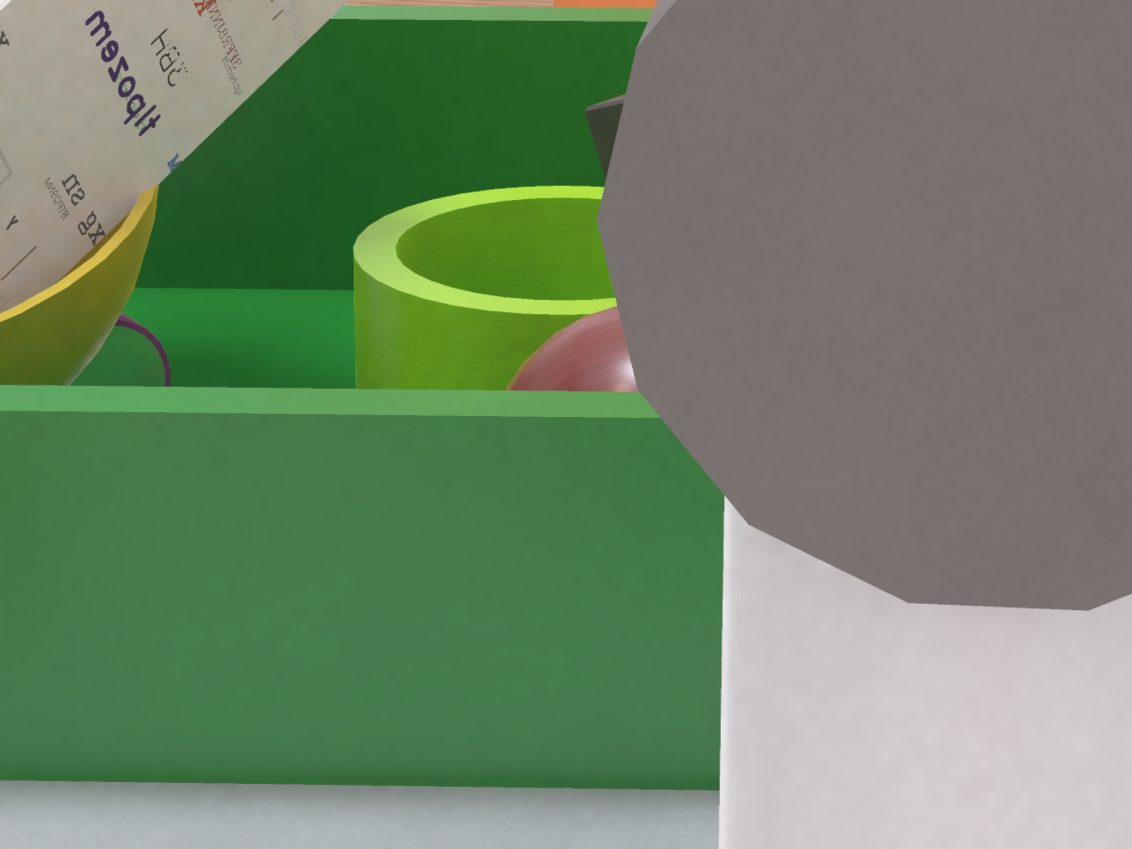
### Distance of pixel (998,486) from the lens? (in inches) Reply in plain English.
That's 17.4 inches.

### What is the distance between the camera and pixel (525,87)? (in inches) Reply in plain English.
The depth is 38.8 inches.

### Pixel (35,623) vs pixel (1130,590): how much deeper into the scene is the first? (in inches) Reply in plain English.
Close to 11.1 inches.

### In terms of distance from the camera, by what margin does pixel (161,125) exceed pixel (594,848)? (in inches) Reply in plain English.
4.7 inches more distance.

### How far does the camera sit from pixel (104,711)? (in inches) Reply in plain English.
It's about 28.9 inches away.

